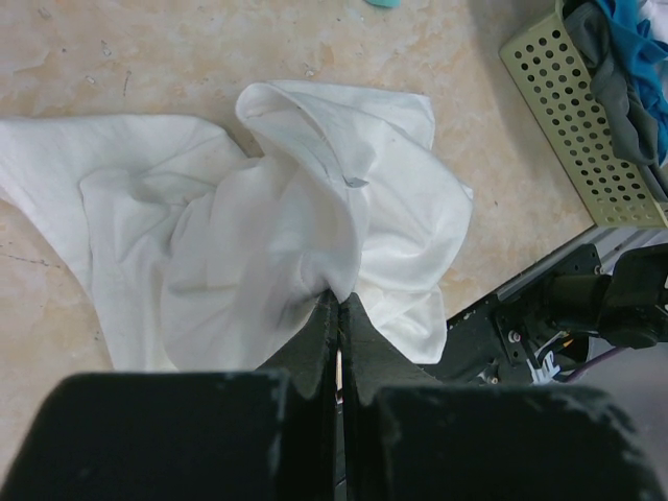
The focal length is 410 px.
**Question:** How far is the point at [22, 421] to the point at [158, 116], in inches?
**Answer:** 8.7 in

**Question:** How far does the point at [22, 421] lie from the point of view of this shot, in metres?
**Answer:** 0.255 m

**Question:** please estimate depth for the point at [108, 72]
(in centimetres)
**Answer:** 28.4 cm

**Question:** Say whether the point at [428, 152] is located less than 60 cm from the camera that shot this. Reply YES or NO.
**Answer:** YES

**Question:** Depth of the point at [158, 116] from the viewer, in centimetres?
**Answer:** 29.4 cm

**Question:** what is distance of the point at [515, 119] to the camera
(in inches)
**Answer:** 18.7 in

